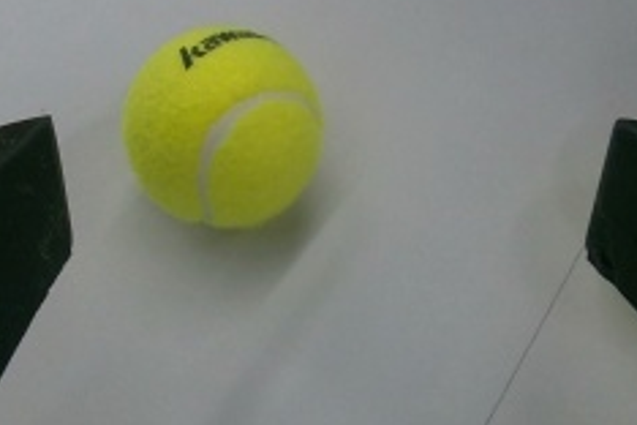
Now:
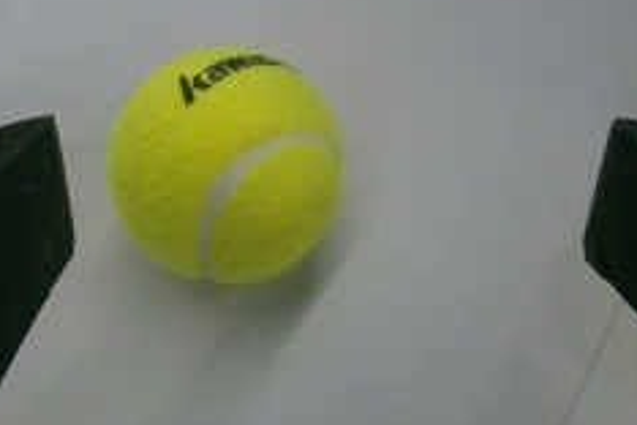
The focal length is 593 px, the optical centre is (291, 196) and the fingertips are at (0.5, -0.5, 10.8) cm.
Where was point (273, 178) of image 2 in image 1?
[259, 127]
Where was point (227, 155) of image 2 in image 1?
[219, 108]
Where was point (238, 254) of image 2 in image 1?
[231, 193]
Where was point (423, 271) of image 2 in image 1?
[403, 223]
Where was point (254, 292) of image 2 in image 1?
[251, 239]
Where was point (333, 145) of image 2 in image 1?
[311, 104]
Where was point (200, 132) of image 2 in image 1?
[196, 90]
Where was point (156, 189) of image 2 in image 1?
[162, 138]
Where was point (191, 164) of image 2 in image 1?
[190, 116]
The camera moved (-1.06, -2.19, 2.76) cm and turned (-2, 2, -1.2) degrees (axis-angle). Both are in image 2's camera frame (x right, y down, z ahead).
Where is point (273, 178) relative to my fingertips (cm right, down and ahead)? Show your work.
Same point in image 1: (259, 127)
Lens distortion: small
Without the rotation = (259, 127) rotated by (2, -2, 1.2) degrees = (240, 105)
Shift in y = 105 − 178 = -73 px
Pixels from centre = 105 − 196 = -91 px
Depth = (focal length × move down − pixels from centre × move ahead) ÷ shift = (593 × (-2.19) − (-91) × 2.76) ÷ (-73) = (-1298.67 − (-251.16)) ÷ (-73) = -1047.51 ÷ (-73) = 14.3 cm
Right of the camera = (x − centre x) × depth ÷ focal length = (273 − 291) × 14.3 ÷ 593 = -0.4 cm
Down from the camera = (y − centre y) × depth ÷ focal length = (178 − 196) × 14.3 ÷ 593 = -0.4 cm
From the fingertips = (right, down, depth) − fingertips = (-0.4, -0.4, 14.3) − (0.5, -0.5, 10.8) = (-0.9, 0.1, 3.5) cm
Between the fingers? no
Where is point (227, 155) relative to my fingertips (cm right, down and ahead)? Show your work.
Same point in image 1: (219, 108)
Lens distortion: small
Without the rotation = (219, 108) rotated by (2, -2, 1.2) degrees = (200, 85)
Shift in y = 85 − 155 = -70 px
Pixels from centre = 85 − 196 = -111 px
Depth = (focal length × move down − pixels from centre × move ahead) ÷ shift = (593 × (-2.19) − (-111) × 2.76) ÷ (-70) = (-1298.67 − (-306.36)) ÷ (-70) = -992.31 ÷ (-70) = 14.2 cm
Right of the camera = (x − centre x) × depth ÷ focal length = (227 − 291) × 14.2 ÷ 593 = -1.5 cm
Down from the camera = (y − centre y) × depth ÷ focal length = (155 − 196) × 14.2 ÷ 593 = -1.0 cm
From the fingertips = (right, down, depth) − fingertips = (-1.5, -1.0, 14.2) − (0.5, -0.5, 10.8) = (-2.0, -0.5, 3.4) cm
Between the fingers? no
